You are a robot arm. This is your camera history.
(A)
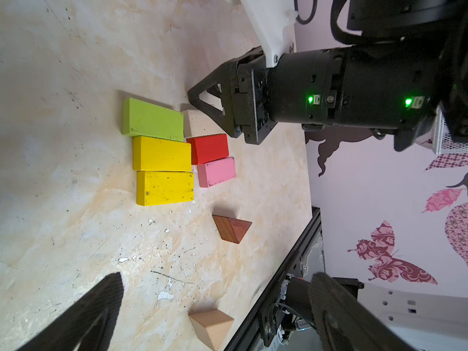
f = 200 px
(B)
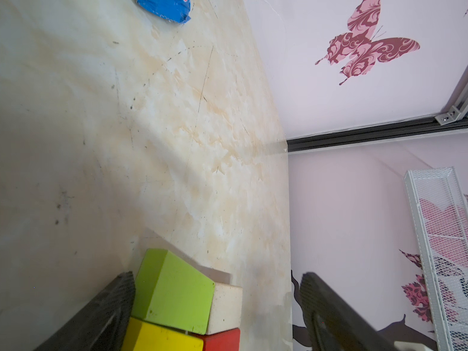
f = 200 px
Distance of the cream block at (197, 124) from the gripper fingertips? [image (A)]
about 18.3 cm

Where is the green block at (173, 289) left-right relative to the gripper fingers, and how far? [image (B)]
left: 2.0 cm

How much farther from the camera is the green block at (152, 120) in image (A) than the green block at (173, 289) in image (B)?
8.9 cm

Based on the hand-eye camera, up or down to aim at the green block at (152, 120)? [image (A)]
up

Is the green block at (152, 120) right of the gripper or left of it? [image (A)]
left

